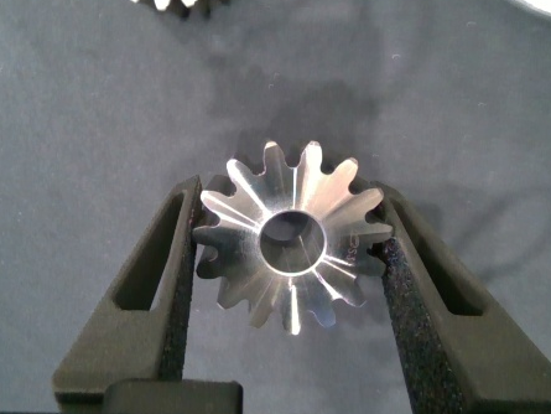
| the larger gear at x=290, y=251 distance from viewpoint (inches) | 4.6 |
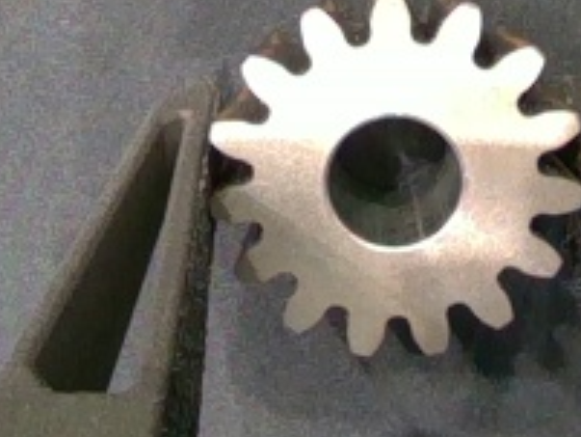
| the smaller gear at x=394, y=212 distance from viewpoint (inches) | 4.8 |
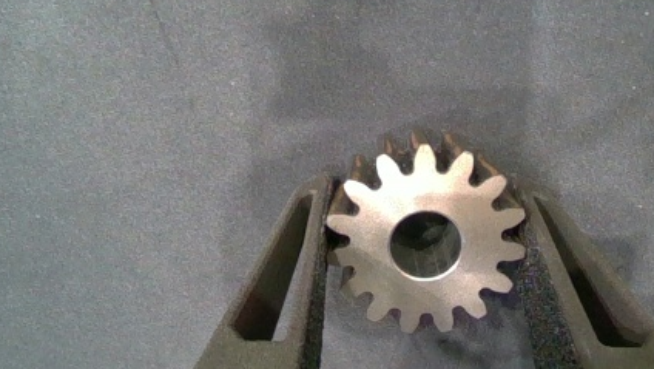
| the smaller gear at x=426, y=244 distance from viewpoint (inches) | 4.9 |
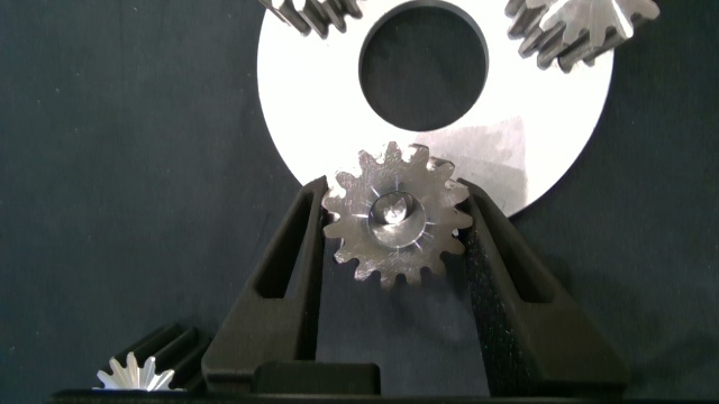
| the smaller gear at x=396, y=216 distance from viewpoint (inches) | 4.1 |
